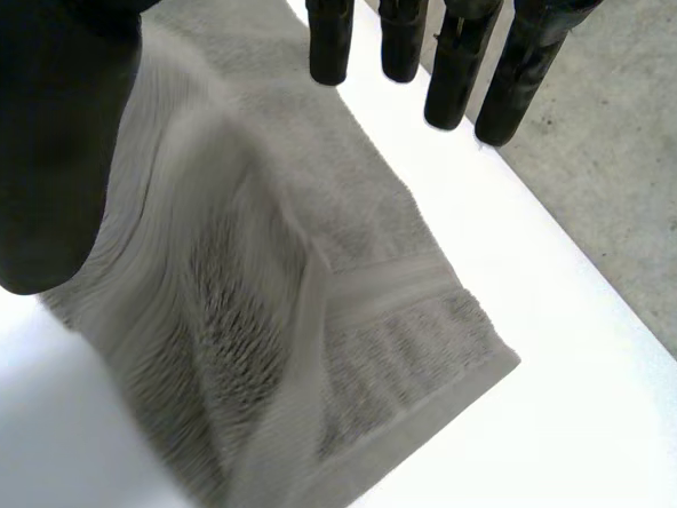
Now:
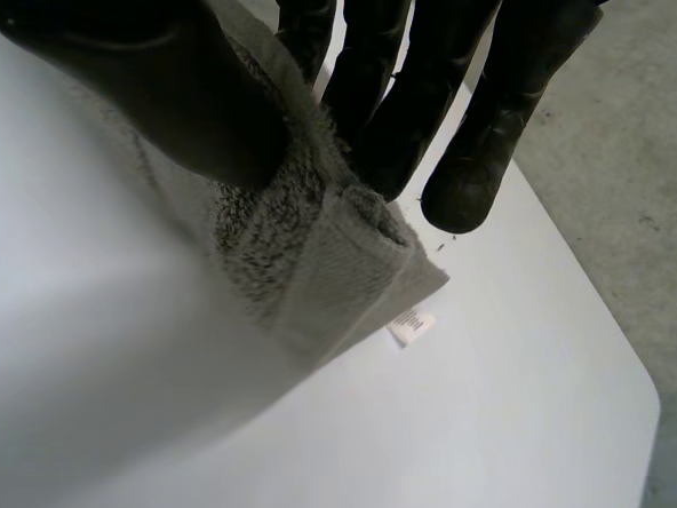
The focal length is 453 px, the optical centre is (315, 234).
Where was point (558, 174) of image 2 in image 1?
[570, 186]
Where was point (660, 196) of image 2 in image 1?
out of view
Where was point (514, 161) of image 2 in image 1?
[518, 178]
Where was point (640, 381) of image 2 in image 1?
out of view
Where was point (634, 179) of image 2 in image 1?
[657, 182]
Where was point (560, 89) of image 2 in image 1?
[560, 94]
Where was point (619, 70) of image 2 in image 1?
[623, 66]
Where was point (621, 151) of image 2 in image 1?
[639, 154]
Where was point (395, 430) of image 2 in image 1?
out of view
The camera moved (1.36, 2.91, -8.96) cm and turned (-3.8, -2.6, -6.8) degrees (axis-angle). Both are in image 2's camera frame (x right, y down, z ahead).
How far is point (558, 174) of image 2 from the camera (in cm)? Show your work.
In image 1: (570, 186)
Lens distortion: small
With the camera's turn undone = (570, 186) rotated by (3.8, 2.6, 6.8) degrees = (606, 187)
Shift in x = 606 - 558 = 48 px
Pixels from centre = 606 - 315 = 291 px
Depth = (focal length * move right - pixels from centre * move ahead) / shift = (453 * 1.36 - 291 * (-8.96)) / 48 = (616.08 - (-2607.36)) / 48 = 3223.44 / 48 = 67.2 cm
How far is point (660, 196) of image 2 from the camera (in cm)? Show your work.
In image 1: out of view, so can't triangulate
Estimated depth: about 60.5 cm
